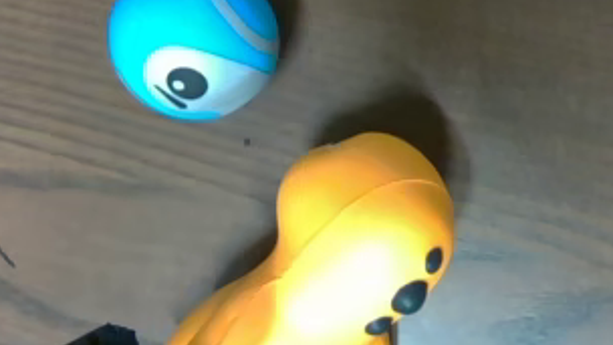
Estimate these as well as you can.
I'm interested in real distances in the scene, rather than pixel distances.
As the crow flies, point (297, 273) to point (240, 71) is 7.2 cm.
The depth of point (23, 148) is 30.7 cm.
Seen from the camera, point (601, 249) lies at a depth of 25.4 cm.
Looking through the camera, point (297, 273) is about 21.8 cm away.
Between point (365, 311) and point (359, 27), the greater distance from the camera belongs to point (359, 27).
In this image, the depth of point (240, 71) is roughly 23.6 cm.
The distance between the camera and point (59, 307) comes out to 30.9 cm.
